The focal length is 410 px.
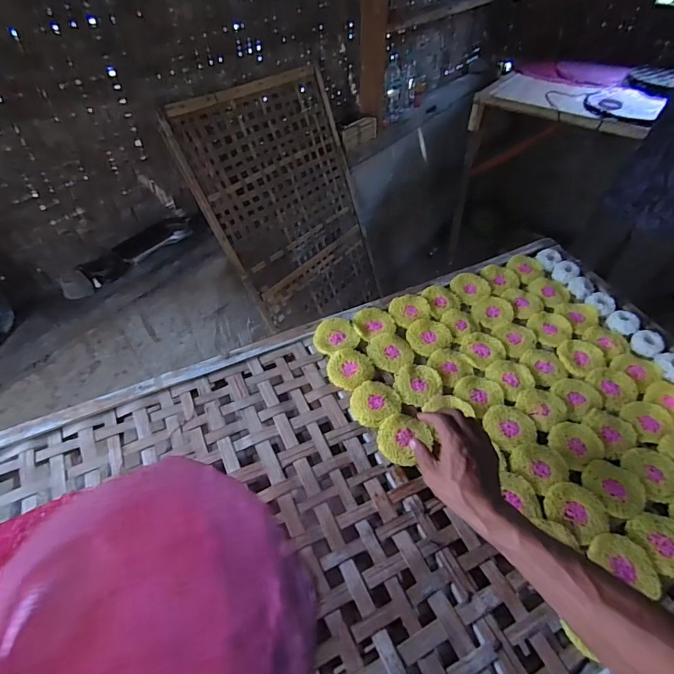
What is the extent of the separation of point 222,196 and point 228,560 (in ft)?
3.166

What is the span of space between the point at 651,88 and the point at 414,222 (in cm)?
107.6

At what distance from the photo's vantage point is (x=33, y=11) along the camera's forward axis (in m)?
0.745

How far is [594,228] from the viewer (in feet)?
5.462

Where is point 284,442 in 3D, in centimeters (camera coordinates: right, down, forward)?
(-7.9, 15.7, 60.8)

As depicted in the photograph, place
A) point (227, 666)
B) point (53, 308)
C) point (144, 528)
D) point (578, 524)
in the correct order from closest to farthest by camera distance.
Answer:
1. point (227, 666)
2. point (144, 528)
3. point (578, 524)
4. point (53, 308)

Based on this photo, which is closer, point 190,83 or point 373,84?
point 190,83

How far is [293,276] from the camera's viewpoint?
1.431 m

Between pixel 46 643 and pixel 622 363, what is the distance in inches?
33.79

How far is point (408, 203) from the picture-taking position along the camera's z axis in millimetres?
1984

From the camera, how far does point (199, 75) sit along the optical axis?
3.402 ft

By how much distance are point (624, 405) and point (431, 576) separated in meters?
0.420

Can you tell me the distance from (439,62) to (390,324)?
1.819 m

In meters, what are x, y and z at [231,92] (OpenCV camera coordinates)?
(-0.286, -0.662, 1.103)

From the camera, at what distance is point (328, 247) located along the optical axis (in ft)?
5.050

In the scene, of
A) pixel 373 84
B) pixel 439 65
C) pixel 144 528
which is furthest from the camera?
pixel 439 65

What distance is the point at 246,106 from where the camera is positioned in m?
1.145

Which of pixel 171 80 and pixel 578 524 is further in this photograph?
pixel 171 80

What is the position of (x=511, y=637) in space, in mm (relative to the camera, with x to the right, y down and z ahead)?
(193, 334, 452)

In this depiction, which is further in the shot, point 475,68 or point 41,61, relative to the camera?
point 475,68

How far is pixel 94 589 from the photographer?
41.5 centimetres

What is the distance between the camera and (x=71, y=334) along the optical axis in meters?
0.959

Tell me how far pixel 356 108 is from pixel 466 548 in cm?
151.7
